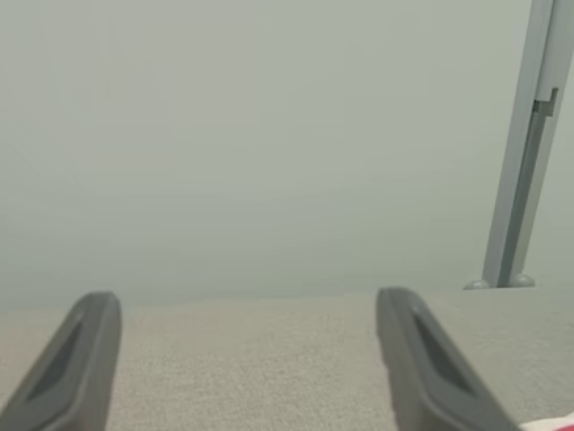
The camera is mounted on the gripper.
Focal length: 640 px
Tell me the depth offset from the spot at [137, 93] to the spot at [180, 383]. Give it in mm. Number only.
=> -321
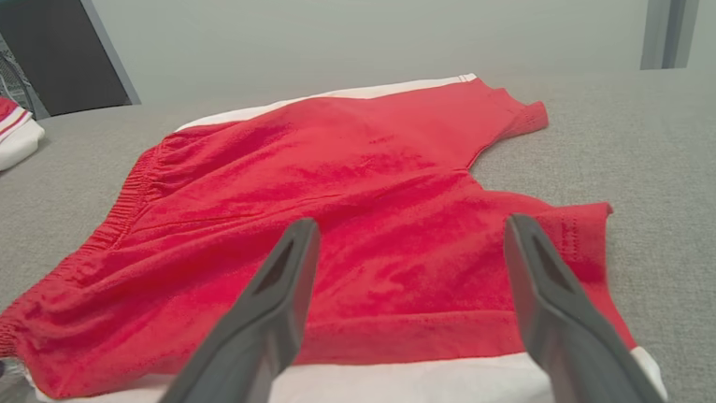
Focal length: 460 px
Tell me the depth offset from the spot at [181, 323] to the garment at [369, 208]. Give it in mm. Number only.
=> 35
